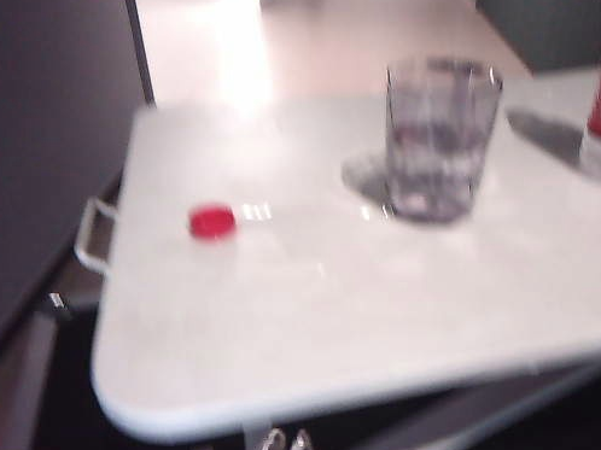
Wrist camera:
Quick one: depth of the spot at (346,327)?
32.2 cm
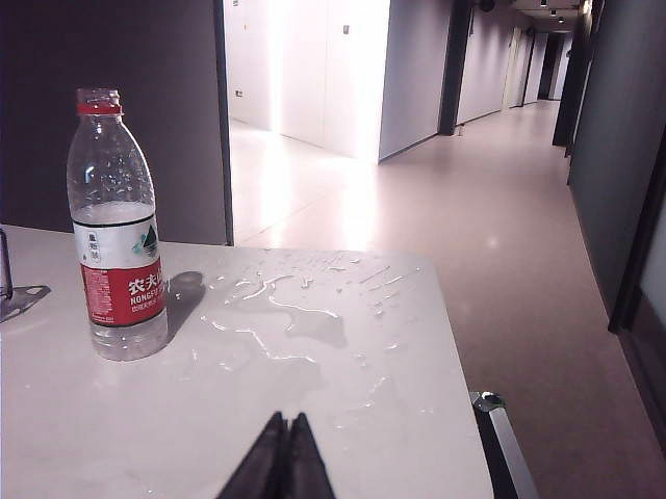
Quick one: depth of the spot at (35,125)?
155.7 cm
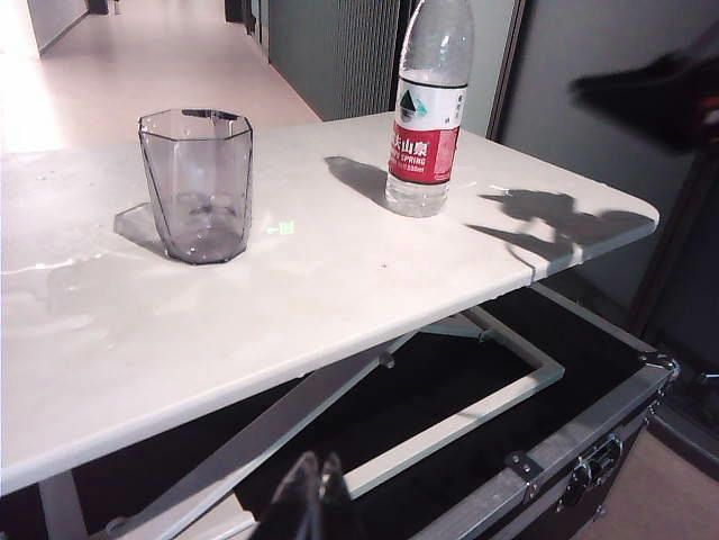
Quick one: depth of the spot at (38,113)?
306.9 cm
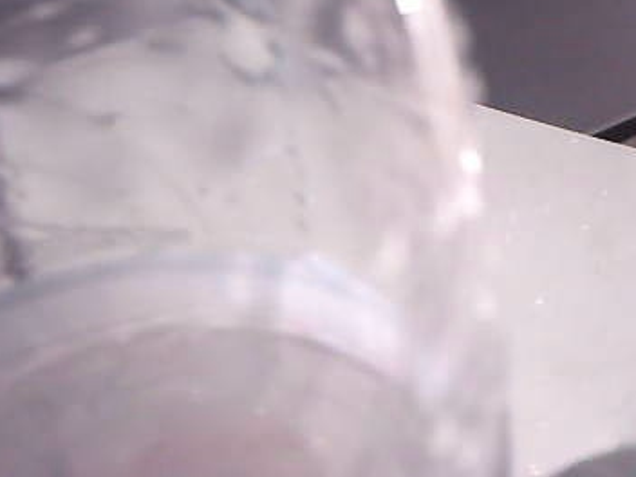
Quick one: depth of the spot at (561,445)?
23.3 cm
